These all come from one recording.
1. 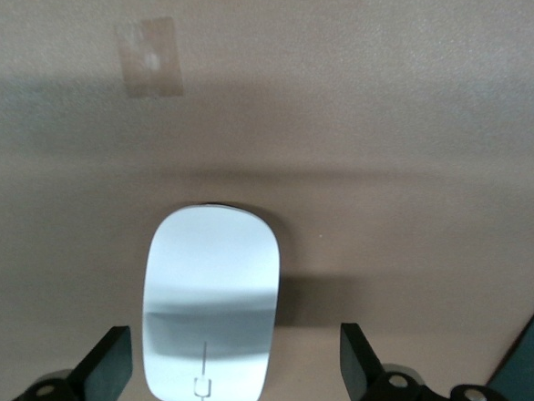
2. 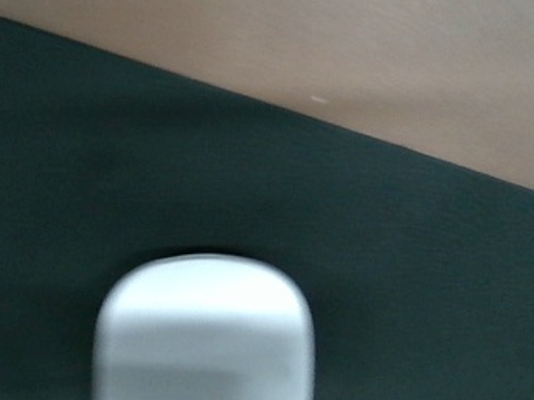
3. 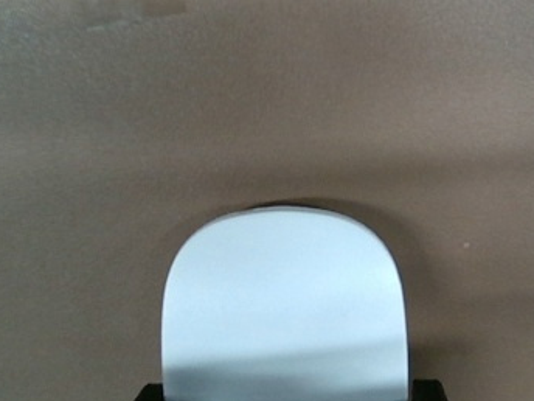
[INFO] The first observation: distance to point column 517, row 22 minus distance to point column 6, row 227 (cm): -2.6
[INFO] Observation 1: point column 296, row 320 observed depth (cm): 18.1
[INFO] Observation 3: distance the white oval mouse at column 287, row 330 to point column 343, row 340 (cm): 1.4
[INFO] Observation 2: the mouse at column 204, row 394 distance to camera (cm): 16.5
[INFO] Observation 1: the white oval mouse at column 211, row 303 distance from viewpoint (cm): 15.8
